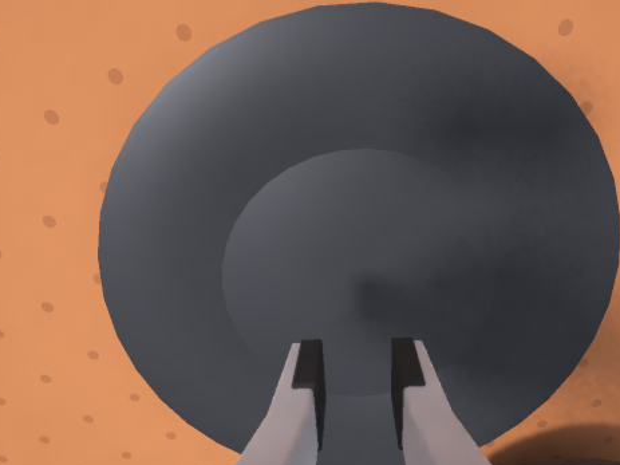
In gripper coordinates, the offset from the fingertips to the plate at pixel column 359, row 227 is 0.2 cm right, 3.1 cm up and 5.7 cm forward.
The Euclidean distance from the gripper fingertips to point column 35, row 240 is 16.1 cm.
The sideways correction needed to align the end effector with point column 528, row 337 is 8.7 cm right.
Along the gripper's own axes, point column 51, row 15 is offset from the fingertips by 11.5 cm left, 11.4 cm up and 5.7 cm forward.
